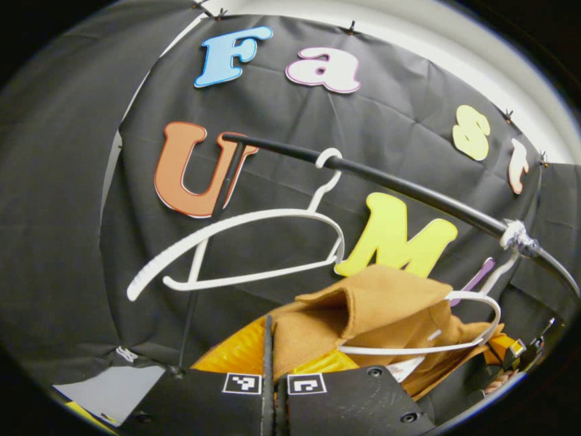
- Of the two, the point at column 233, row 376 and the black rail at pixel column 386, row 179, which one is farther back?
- The black rail at pixel column 386, row 179
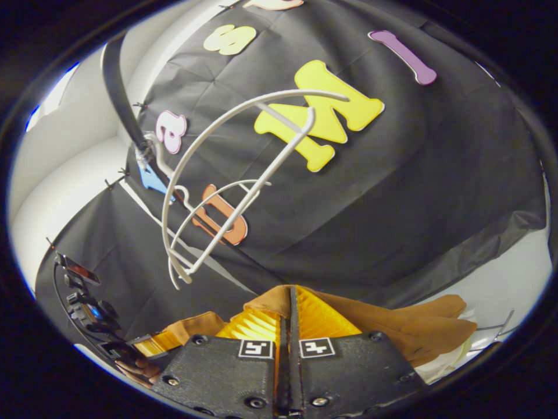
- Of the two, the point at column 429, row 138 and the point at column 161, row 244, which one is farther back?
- The point at column 161, row 244
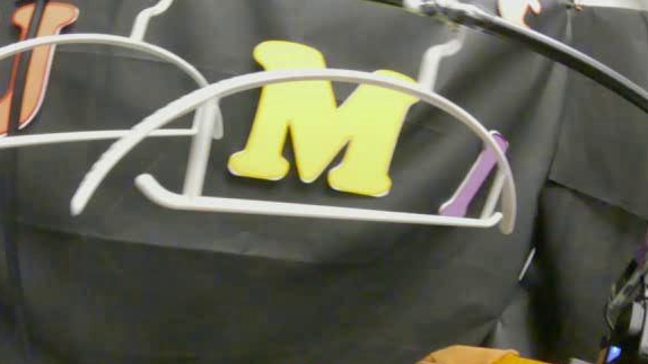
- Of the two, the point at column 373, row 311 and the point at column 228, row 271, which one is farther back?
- The point at column 373, row 311
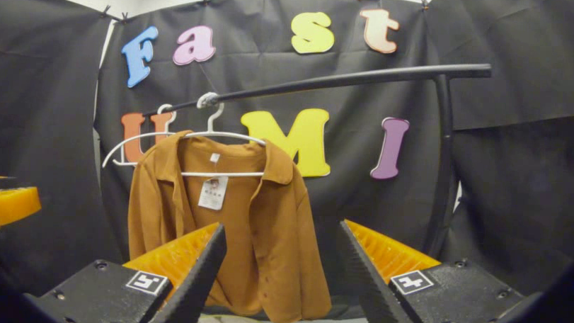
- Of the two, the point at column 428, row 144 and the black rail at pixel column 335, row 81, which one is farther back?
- The point at column 428, row 144
